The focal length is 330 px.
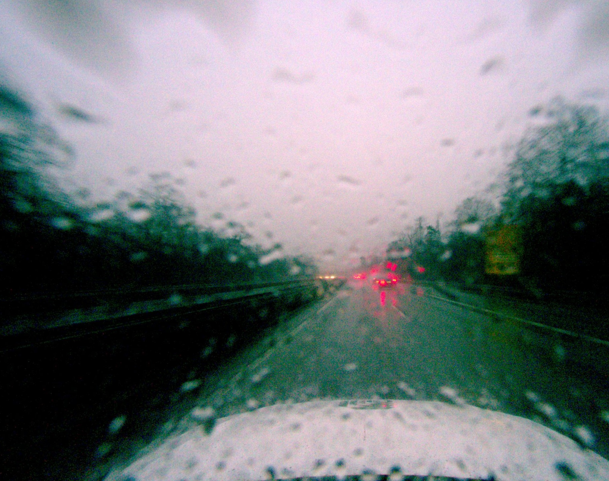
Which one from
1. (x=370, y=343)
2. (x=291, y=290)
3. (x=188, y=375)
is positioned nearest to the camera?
(x=188, y=375)

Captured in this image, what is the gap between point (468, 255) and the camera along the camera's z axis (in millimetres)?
25141

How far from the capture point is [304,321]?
1096cm

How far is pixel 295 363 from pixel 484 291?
77.6ft

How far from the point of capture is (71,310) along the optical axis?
16.3 feet

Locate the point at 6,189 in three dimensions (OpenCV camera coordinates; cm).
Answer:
(-2700, -434, 3629)

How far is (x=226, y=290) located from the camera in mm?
10316

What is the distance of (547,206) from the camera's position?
2280 cm

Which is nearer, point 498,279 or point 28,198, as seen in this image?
point 498,279

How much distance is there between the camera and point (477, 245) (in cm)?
2482

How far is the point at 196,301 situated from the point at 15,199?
27172 mm

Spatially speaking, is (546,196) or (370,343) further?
(546,196)

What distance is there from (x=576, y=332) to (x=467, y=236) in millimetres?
19583

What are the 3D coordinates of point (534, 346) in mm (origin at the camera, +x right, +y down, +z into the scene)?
(17551, 7915, 22157)

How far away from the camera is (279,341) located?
303 inches

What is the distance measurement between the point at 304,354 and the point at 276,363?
36.4 inches

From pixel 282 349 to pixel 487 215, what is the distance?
77.2ft

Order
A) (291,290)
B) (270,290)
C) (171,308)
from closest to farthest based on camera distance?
(171,308), (270,290), (291,290)

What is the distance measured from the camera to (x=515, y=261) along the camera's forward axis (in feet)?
78.2

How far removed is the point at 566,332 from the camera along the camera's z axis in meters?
7.39

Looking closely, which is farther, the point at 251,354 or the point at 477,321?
the point at 477,321

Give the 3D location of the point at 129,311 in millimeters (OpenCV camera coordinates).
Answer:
(-3017, 1256, 6285)

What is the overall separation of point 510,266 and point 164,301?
25.3 meters
